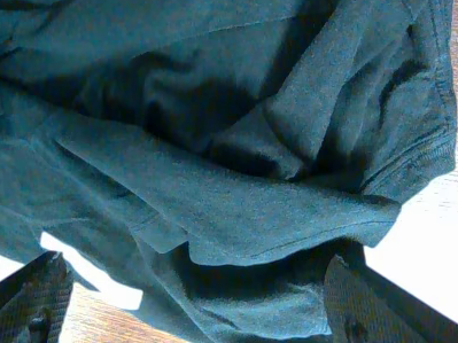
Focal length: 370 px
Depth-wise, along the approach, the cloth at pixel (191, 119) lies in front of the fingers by 0.12 metres.
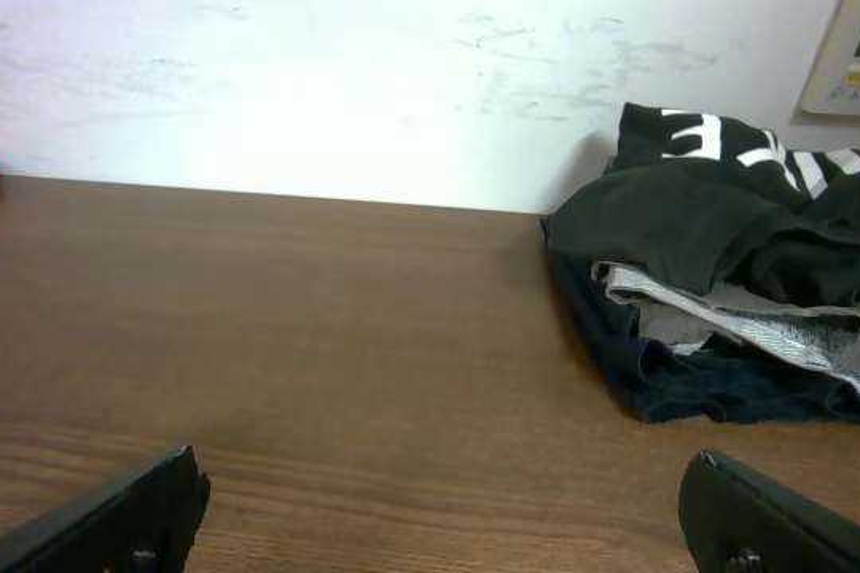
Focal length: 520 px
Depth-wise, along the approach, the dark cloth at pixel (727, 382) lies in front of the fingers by 0.21 metres.
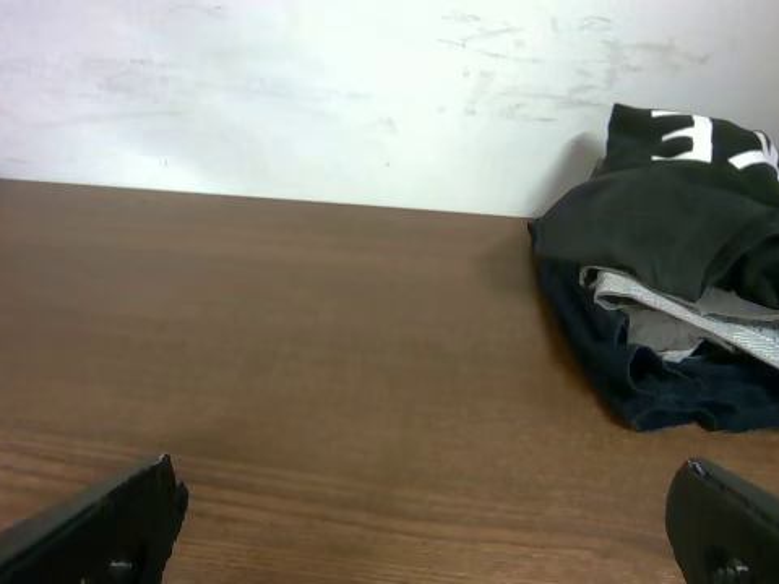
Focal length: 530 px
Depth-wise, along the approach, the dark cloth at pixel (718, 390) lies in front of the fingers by 0.21 metres.
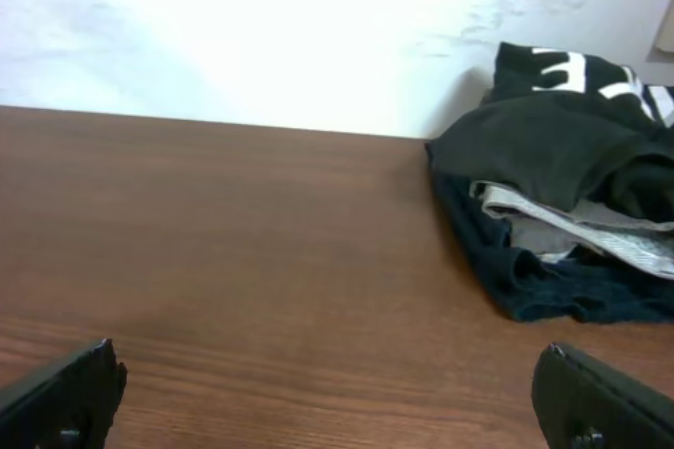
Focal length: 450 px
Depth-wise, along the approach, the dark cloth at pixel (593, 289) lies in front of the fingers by 0.21 metres.
